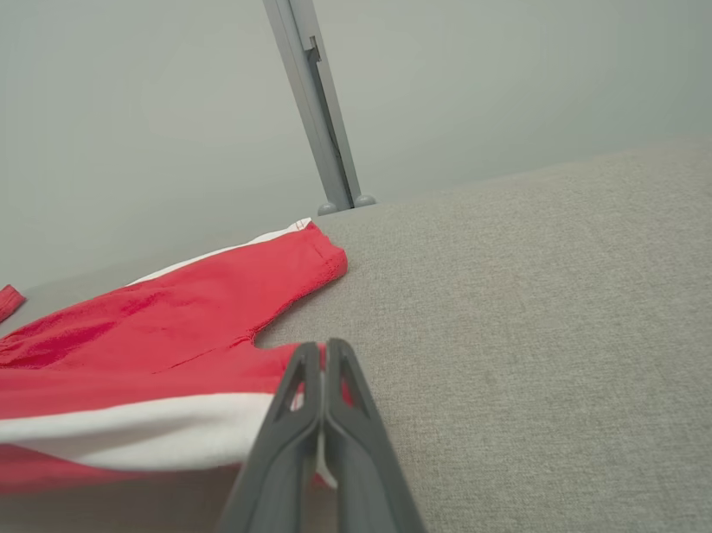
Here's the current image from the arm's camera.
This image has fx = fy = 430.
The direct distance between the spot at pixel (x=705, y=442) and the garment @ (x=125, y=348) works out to 35.7 centimeters.
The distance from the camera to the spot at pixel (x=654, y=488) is 17.3 centimeters.
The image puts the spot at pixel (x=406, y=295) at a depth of 30.6 centimeters.
